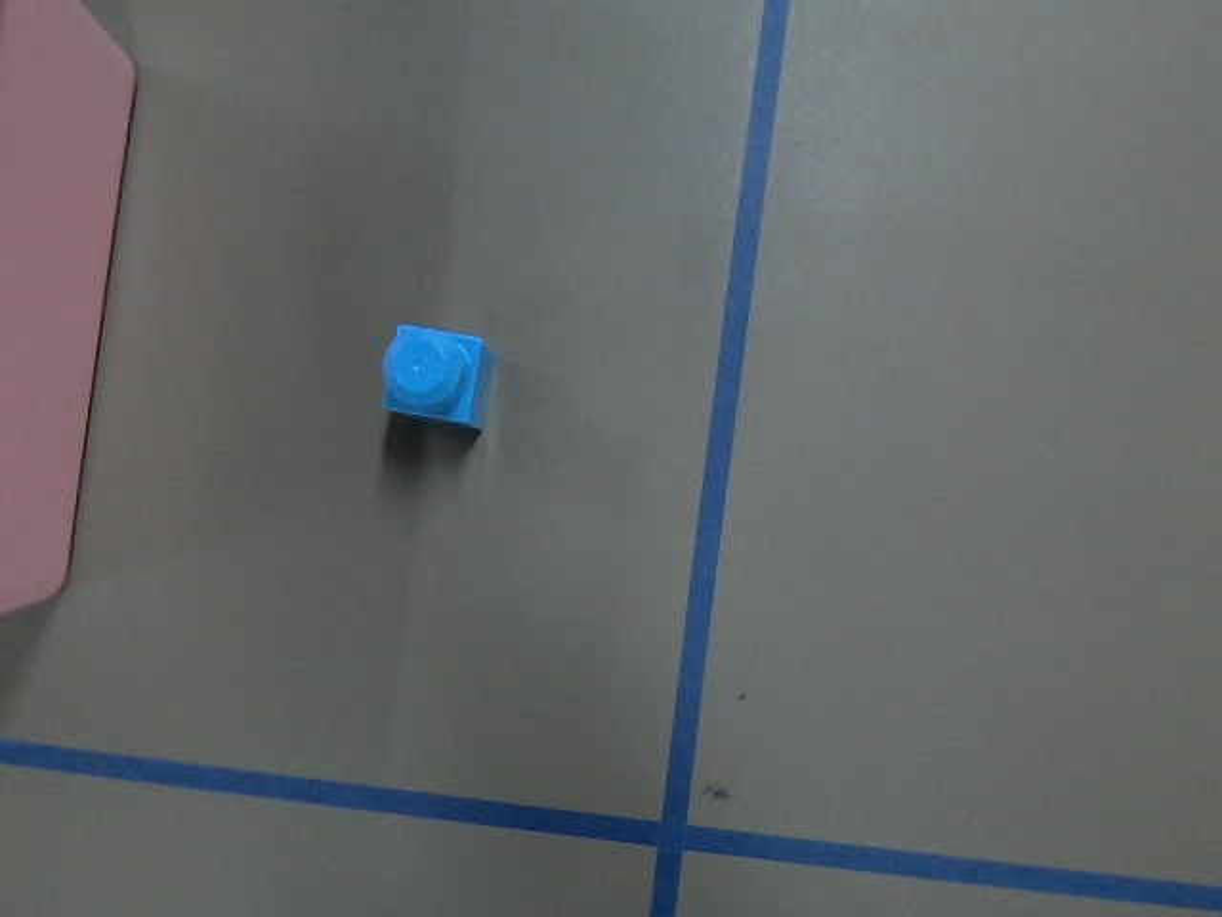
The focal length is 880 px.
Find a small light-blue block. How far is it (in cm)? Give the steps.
Location: (434, 371)
Endpoints: (429, 418), (444, 334)
Size in pixels = √((444 − 429)² + (418 − 334)²) = 85 px
Real size ≈ 3.1 cm
Depth = focal length × real size / size in pixels = 880 × 3.1 / 85 = 32.1 cm
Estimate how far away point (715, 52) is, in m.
0.358
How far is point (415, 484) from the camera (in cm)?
35.2
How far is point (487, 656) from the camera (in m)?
0.350
